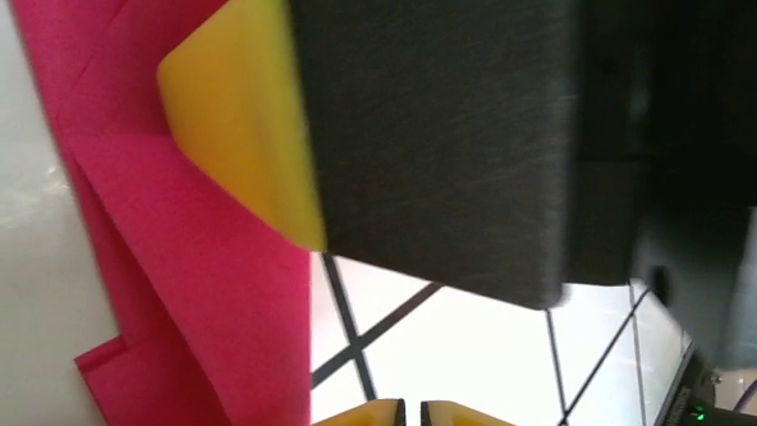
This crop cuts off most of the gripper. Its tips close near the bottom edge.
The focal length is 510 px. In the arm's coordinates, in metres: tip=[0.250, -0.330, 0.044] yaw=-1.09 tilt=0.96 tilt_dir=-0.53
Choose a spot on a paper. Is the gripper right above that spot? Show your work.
Paper: at (202, 379)
Where the gripper would land: (299, 386)
Offset right in the image ≈ -0.023 m
Offset up in the image ≈ 0.006 m
Image right, in the arm's axes = (cos(yaw), sin(yaw)) = (cos(-1.09), sin(-1.09)) = (0.462, -0.887)
Image up, in the arm's axes = (-sin(yaw), cos(yaw)) = (0.887, 0.462)
Move = offset right * image right + offset up * image up = -0.023 * (0.462, -0.887) + 0.006 * (0.887, 0.462) = (-0.005, 0.023) m
Target = tip + move = (0.250, -0.330) + (-0.005, 0.023) = (0.245, -0.307) m
Distance to move = sqrt((-0.005)^2 + 0.023^2) = 0.024 m
Lined up (within 0.02 m)? 0.024 >= 0.02, so no
